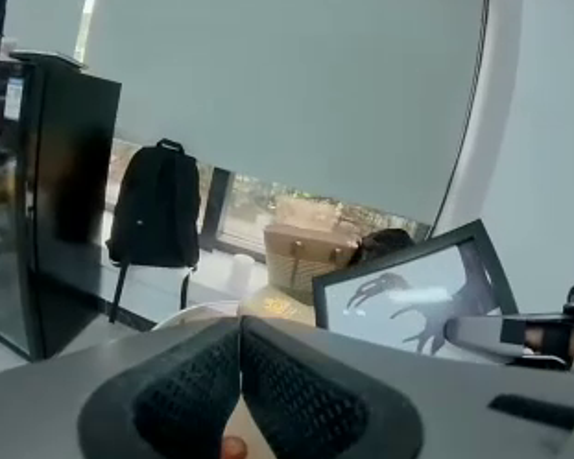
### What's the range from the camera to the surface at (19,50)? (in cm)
It's 43.0 centimetres away.

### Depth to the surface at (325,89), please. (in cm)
Around 97.3 centimetres.

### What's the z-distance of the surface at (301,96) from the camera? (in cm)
I'd say 98.5 centimetres.

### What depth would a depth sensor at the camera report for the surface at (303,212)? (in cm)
131.7 centimetres or so.

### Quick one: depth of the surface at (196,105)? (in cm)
Roughly 100.5 centimetres from the viewpoint.

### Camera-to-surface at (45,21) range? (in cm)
That's 84.6 centimetres.

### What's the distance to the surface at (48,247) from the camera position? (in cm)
Its depth is about 69.1 centimetres.

